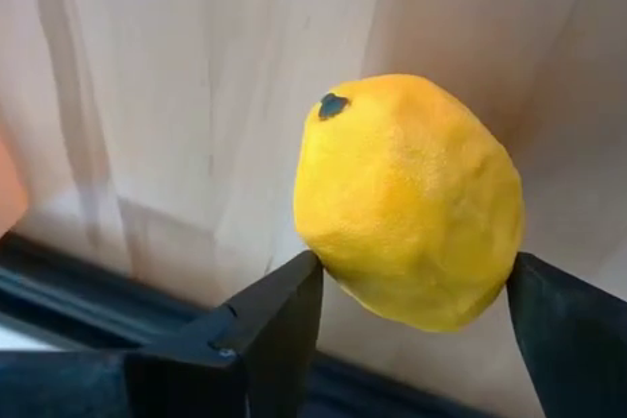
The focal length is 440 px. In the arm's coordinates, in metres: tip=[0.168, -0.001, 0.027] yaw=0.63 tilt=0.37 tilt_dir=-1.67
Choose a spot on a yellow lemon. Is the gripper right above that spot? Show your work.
Yellow lemon: pixel (409, 201)
Going straight down, the gripper lands at: (405, 274)
Gap right in the image ~ 0.001 m
Gap up in the image ~ 0.028 m
Image right, in the arm's axes = (cos(yaw), sin(yaw)) = (cos(0.63), sin(0.63)) = (0.808, 0.589)
Image up, in the arm's axes = (-sin(yaw), cos(yaw)) = (-0.589, 0.808)
Move = gap right * image right + gap up * image up = 0.001 * (0.808, 0.589) + 0.028 * (-0.589, 0.808) = (-0.016, 0.023) m
Goal = tip + move = (0.168, -0.001) + (-0.016, 0.023) = (0.152, 0.022) m
Distance to move = sqrt((-0.016)**2 + 0.023**2) = 0.028 m
Lined up (within 0.02 m)? 0.028 >= 0.02, so no
